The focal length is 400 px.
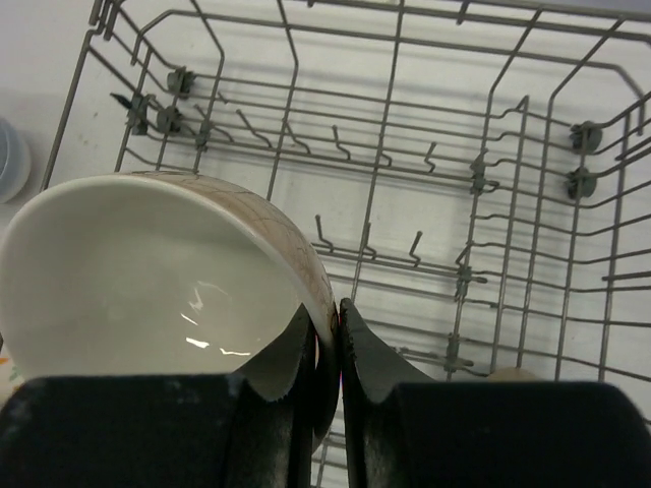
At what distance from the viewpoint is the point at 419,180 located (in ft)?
1.446

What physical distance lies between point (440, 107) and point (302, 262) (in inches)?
15.28

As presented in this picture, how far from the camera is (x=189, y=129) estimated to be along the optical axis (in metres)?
0.456

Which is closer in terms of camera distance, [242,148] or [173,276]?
[173,276]

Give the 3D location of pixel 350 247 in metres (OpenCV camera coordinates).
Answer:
(0.018, -0.003, 0.441)

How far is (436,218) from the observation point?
0.437 m

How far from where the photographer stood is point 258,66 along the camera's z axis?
0.471 metres

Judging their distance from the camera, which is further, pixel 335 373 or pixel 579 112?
pixel 579 112

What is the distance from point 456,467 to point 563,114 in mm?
511

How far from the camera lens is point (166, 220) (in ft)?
0.473

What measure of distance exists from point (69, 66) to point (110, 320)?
0.488 m

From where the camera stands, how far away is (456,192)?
43.8cm

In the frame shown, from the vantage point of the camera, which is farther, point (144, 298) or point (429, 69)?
point (429, 69)

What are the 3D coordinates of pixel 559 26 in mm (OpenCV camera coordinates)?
(189, -187, 330)

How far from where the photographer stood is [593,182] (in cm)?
41.2

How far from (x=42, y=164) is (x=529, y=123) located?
0.576 m

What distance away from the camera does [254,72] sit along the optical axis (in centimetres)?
47.1

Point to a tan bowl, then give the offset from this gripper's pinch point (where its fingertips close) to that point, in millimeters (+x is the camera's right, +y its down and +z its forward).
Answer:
(154, 276), offset (-70, -8, 10)
